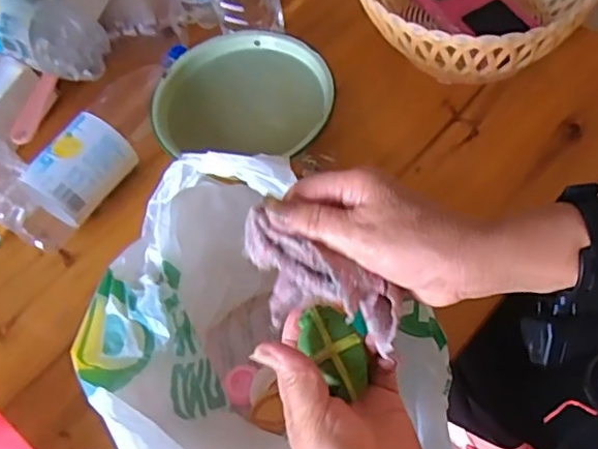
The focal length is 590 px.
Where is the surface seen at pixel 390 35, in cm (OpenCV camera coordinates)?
(9.3, -17.7, 59.0)

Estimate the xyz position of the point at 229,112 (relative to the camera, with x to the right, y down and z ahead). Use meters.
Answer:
(-0.070, -0.119, 0.703)

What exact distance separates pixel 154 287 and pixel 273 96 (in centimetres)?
32.9

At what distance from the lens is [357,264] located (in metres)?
0.339

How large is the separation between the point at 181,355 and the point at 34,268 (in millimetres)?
236

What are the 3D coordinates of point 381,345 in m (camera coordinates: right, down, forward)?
(0.051, 0.073, 0.343)

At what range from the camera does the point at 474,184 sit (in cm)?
60.4

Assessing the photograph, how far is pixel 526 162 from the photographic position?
588 millimetres

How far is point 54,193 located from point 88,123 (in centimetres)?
7.4

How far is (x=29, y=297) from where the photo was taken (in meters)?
0.587

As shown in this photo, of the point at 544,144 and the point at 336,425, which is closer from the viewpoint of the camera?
the point at 336,425

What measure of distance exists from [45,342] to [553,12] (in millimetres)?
612

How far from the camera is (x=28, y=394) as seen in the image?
1.754ft

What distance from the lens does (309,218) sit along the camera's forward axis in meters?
0.347

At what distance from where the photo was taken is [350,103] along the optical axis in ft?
2.149

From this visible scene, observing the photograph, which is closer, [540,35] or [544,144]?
[540,35]

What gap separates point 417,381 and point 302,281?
135mm

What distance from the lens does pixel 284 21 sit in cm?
72.3

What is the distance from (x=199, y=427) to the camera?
44.1cm

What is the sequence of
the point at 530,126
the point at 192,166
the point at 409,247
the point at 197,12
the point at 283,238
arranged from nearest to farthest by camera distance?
the point at 409,247, the point at 283,238, the point at 192,166, the point at 530,126, the point at 197,12

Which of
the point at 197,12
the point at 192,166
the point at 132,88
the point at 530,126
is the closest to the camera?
the point at 192,166

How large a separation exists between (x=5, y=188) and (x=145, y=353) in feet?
1.029

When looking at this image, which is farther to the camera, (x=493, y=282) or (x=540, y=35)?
(x=540, y=35)
